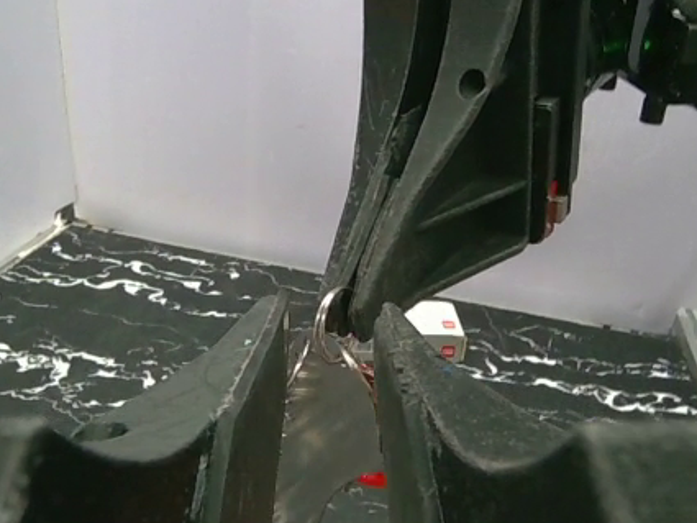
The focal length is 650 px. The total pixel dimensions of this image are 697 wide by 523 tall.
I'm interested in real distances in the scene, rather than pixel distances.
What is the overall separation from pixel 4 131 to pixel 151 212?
0.197 metres

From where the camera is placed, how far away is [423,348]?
112mm

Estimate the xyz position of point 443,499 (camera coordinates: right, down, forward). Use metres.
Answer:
(0.009, 0.022, 0.060)

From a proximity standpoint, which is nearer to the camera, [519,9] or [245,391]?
[245,391]

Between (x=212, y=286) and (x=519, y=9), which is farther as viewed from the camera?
(x=212, y=286)

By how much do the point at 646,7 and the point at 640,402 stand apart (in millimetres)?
422

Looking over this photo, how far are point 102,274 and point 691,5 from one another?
60.4 centimetres

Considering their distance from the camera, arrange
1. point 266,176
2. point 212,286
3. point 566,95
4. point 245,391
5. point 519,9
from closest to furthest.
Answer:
1. point 245,391
2. point 519,9
3. point 566,95
4. point 212,286
5. point 266,176

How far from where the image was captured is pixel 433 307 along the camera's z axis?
630 millimetres

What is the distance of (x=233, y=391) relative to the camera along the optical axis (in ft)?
0.299

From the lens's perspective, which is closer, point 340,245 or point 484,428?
point 484,428

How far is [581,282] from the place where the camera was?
2.390ft

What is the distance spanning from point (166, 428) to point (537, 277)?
0.701 metres

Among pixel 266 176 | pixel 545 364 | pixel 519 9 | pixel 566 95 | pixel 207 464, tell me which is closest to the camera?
pixel 207 464

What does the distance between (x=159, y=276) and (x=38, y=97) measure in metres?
0.257

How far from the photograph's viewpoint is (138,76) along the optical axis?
2.398 ft

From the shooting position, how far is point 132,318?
62.4cm

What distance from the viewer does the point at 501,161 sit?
0.214m

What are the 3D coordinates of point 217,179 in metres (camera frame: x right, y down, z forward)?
(-0.158, -0.099, 0.768)

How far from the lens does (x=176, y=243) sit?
0.829 meters

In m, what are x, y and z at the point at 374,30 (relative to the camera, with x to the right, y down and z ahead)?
(0.008, -0.075, 0.205)

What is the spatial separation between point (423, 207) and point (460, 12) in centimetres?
5.9

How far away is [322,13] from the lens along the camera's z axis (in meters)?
0.647
